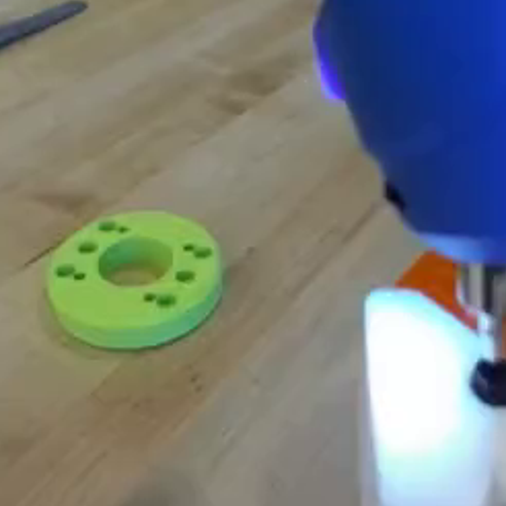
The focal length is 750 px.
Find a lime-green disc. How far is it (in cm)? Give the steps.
Pixel: (134, 282)
Edge pixels: (48, 280), (221, 280)
Span in pixels = 221 − 48 = 173 px
Real span ≈ 8.6 cm
Depth = focal length × real span ÷ span in pixels = 750 × 8.6 ÷ 173 = 37.3 cm
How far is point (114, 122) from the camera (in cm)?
53.2
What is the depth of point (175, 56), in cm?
61.6
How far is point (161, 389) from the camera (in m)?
0.349
